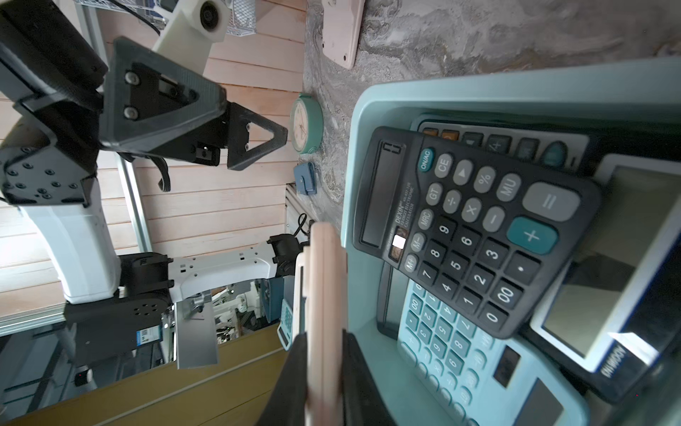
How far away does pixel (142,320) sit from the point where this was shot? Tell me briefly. About 0.366m from the camera.
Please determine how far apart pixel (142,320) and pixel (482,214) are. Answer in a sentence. That's roughly 0.467m.
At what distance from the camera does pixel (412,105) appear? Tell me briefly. Looks like 0.170m.
